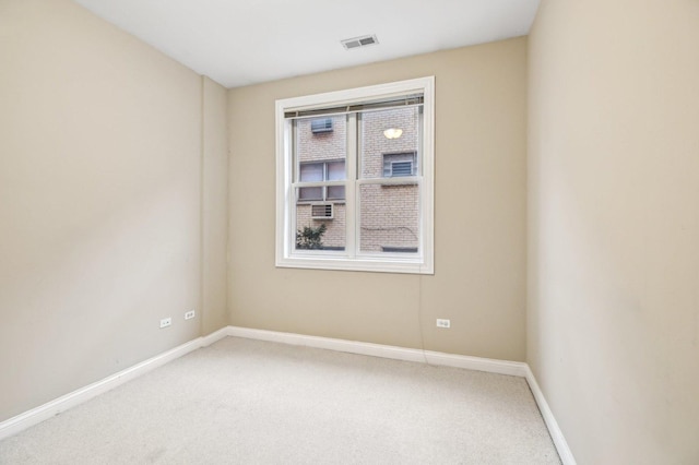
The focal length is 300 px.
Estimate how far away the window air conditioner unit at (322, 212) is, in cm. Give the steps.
Endpoints: (310, 211), (333, 211)
Physical size ≈ 26.4 cm
Size in pixels = 333 − 310 = 23 px
Distance = focal length × physical size / size in pixels = 300 × 26.4 / 23 = 344.3 cm
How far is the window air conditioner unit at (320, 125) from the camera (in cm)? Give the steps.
Endpoints: (310, 126), (333, 126)
Physical size ≈ 26.0 cm
Size in pixels = 333 − 310 = 23 px
Distance = focal length × physical size / size in pixels = 300 × 26.0 / 23 = 339.1 cm
